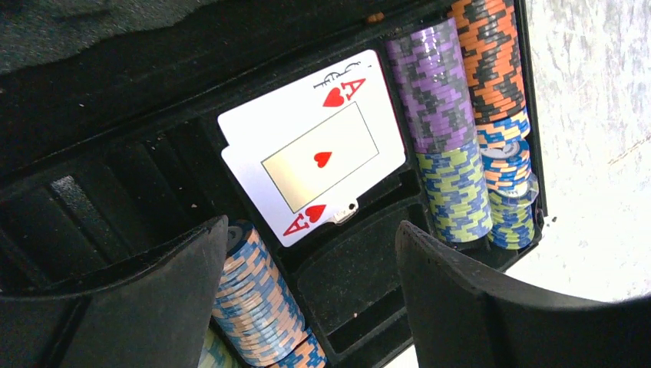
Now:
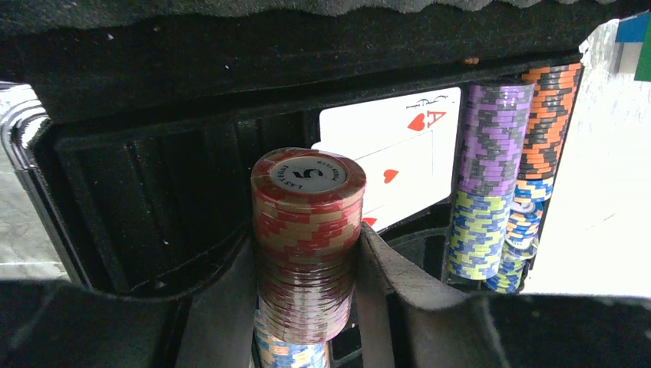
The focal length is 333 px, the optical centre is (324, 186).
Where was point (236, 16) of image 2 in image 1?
[66, 57]
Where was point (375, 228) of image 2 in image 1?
[332, 214]
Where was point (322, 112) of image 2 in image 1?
[220, 116]
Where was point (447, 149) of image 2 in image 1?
[382, 115]
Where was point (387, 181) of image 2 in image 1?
[321, 165]
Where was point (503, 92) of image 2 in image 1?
[416, 39]
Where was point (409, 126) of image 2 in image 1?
[325, 104]
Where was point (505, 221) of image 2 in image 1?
[477, 172]
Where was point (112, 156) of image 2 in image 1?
[38, 210]
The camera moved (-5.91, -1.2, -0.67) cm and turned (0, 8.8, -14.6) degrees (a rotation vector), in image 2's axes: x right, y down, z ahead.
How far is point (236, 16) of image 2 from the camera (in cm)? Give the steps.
Same point in image 1: (66, 57)
Lens distortion: small
Corrected for the turn = (66, 57) rotated by (0, -8.8, 14.6) degrees = (23, -37)
Disparity in x = 23 - 236 = -213 px
Pixels from centre = 23 - 324 = -301 px
Depth = (focal length * move right - pixels from centre * move ahead) / disparity = (333 * (-5.91) - (-301) * (-0.67)) / (-213) = (-1968.03 - 201.67) / (-213) = -2169.7 / (-213) = 10.2 cm
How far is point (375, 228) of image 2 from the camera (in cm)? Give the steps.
Same point in image 1: (332, 214)
Lens distortion: small
Corrected for the turn = (332, 214) rotated by (0, -8.8, 14.6) degrees = (274, 209)
Disparity in x = 274 - 375 = -101 px
Pixels from centre = 274 - 324 = -50 px
Depth = (focal length * move right - pixels from centre * move ahead) / disparity = (333 * (-5.91) - (-50) * (-0.67)) / (-101) = (-1968.03 - 33.5) / (-101) = -2001.53 / (-101) = 19.8 cm
